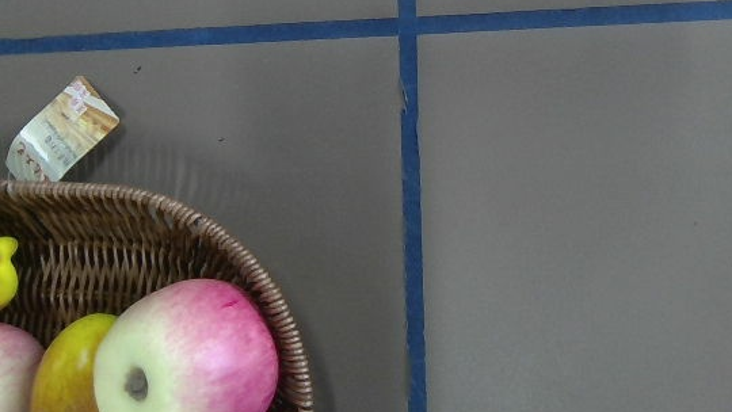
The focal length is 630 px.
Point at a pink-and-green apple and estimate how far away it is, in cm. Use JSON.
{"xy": [187, 366], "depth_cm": 26.9}
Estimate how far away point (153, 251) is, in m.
0.35
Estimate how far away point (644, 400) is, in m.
0.33
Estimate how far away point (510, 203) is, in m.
0.34
